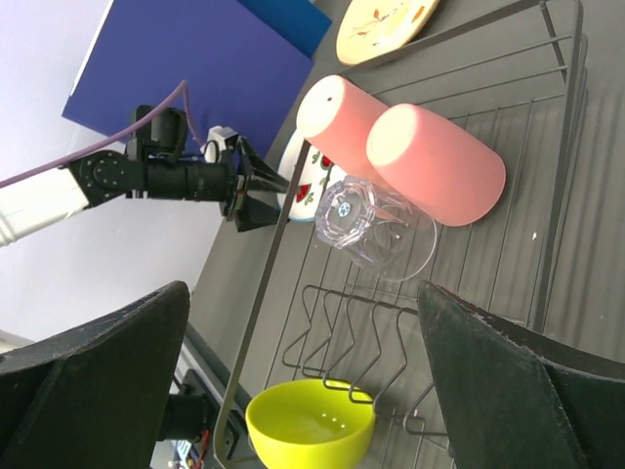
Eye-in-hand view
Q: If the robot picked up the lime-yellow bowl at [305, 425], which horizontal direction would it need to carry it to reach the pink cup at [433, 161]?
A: Right
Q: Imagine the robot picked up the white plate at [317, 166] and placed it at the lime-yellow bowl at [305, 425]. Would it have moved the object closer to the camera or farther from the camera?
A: Closer
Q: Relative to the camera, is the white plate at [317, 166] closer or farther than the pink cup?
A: Farther
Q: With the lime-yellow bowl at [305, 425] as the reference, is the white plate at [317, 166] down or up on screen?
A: Up
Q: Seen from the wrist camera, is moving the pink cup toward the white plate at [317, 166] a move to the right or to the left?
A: Left
